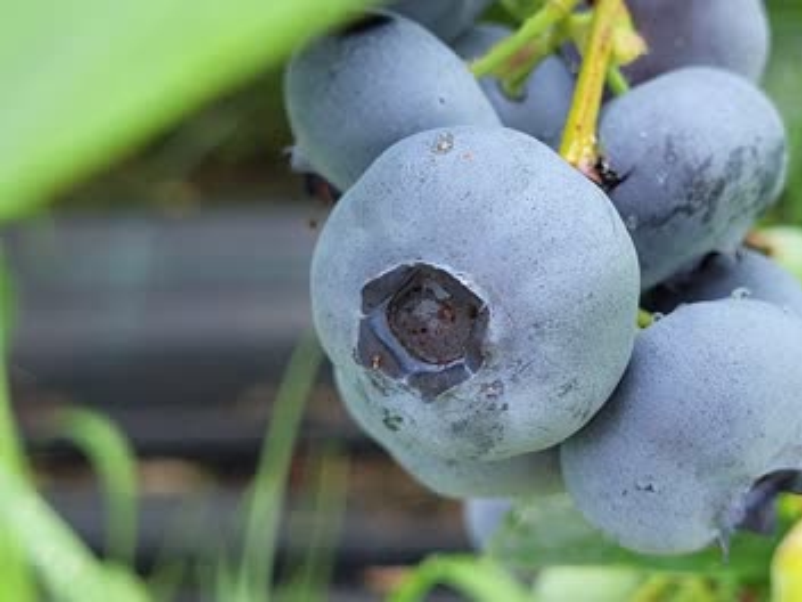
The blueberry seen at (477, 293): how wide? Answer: Roughly 2 cm.
